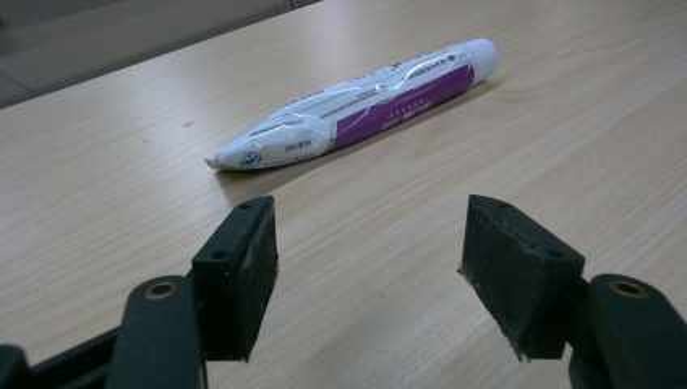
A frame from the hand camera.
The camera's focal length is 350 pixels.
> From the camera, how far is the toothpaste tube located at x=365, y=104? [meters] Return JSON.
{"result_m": 0.206}
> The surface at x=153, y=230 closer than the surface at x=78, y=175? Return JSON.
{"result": true}
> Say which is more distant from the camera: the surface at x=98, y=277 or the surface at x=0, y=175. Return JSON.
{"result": "surface at x=0, y=175"}
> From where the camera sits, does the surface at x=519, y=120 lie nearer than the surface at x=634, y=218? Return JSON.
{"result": false}
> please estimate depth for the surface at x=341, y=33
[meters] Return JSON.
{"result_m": 0.368}
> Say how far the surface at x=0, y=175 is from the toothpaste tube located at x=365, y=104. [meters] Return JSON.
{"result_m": 0.259}
